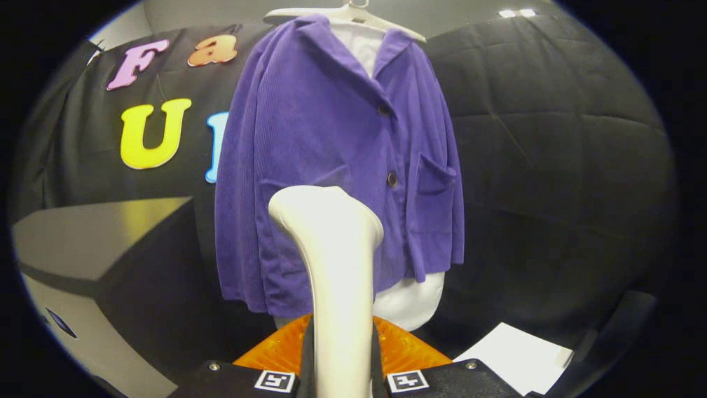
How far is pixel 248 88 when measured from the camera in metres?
0.284

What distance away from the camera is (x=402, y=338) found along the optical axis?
0.098 metres

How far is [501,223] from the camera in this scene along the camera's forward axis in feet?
2.139

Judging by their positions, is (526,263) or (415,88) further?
(526,263)

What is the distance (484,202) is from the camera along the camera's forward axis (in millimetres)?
710

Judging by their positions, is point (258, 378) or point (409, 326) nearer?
point (258, 378)

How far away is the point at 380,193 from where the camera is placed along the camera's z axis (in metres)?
0.318

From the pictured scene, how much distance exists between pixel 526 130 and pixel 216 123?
3.513 ft

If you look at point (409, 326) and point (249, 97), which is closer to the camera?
point (249, 97)

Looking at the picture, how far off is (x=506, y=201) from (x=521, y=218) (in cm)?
8.6

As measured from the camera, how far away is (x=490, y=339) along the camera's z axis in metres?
0.441

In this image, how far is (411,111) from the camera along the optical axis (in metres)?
0.351

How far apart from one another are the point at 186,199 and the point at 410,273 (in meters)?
0.382

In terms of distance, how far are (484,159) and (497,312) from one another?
24.81 inches

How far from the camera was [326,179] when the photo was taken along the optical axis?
0.978ft

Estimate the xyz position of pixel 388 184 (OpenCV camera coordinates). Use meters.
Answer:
(0.051, -0.024, 0.329)

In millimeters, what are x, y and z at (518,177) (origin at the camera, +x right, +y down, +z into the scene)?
(529, -91, 594)

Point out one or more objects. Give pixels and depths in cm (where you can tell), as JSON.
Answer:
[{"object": "garment steamer", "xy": [336, 272], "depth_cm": 11.8}, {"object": "hanger", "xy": [349, 12]}, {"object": "purple jacket", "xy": [321, 139], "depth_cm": 30.3}]
